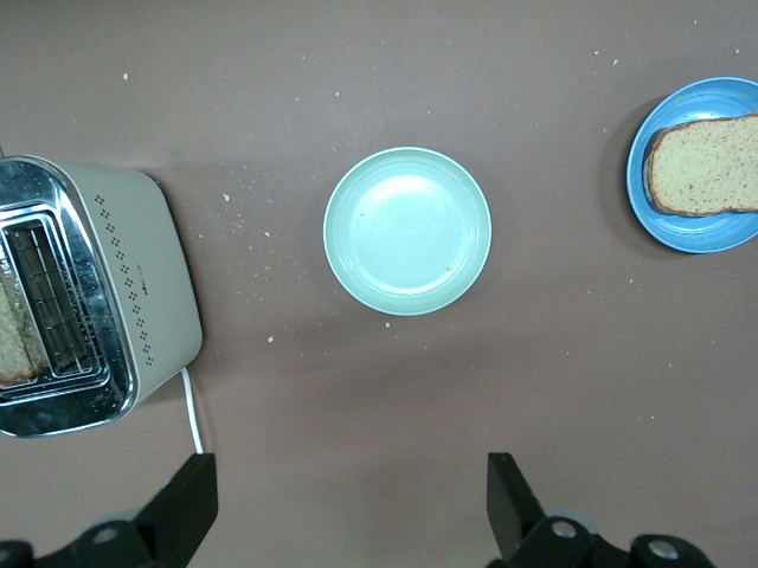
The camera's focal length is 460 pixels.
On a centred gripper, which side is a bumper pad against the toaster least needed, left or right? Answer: Right
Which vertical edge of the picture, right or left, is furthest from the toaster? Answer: Right
